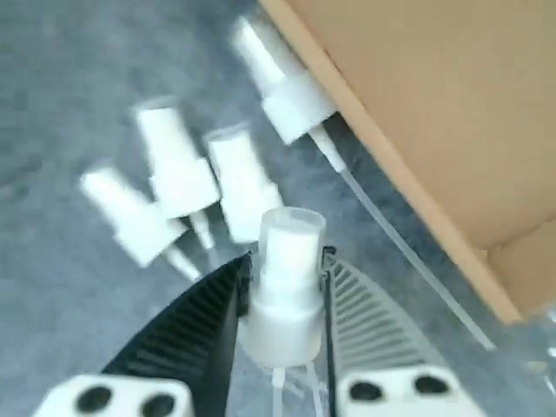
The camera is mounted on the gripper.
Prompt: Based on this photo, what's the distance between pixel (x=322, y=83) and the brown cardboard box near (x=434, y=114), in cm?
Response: 5.5

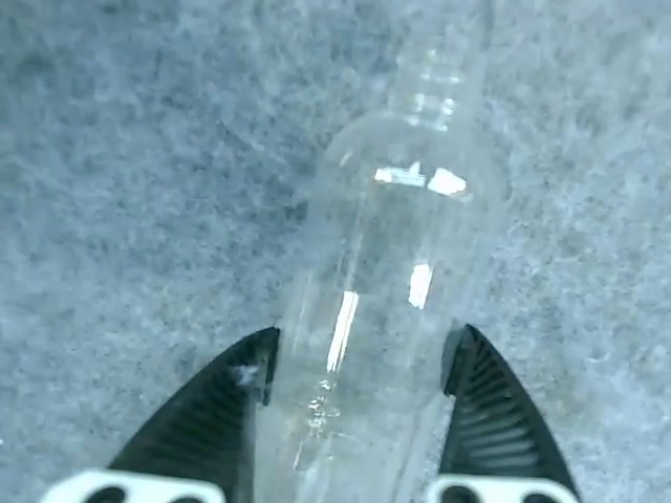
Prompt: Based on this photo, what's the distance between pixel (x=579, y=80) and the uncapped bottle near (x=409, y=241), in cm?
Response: 6.3

